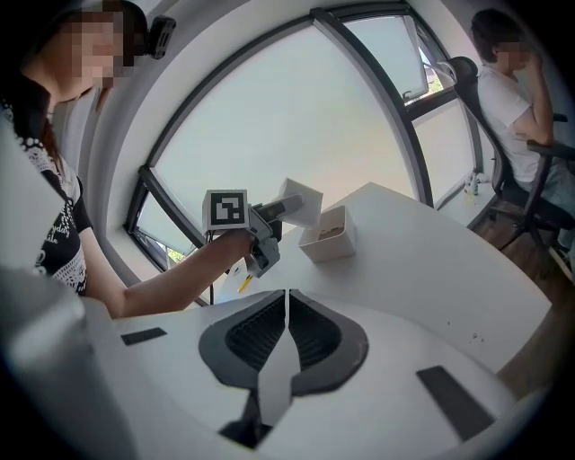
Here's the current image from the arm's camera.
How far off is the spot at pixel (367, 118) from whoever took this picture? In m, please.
0.616 meters
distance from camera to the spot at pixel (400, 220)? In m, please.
0.262 meters
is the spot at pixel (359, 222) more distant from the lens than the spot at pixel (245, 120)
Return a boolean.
False
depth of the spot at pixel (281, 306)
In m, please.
0.100 meters
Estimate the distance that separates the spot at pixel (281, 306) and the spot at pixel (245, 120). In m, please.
0.946 meters
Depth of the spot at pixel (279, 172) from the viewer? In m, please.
0.811 meters
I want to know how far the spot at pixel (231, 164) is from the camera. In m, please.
0.798 meters
